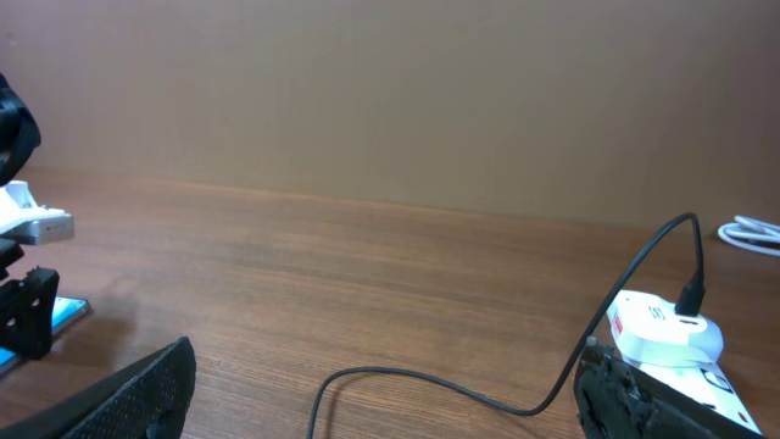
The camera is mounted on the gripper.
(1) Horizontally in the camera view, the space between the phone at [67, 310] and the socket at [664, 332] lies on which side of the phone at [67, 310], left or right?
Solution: right
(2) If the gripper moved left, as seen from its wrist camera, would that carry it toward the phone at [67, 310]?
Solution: yes
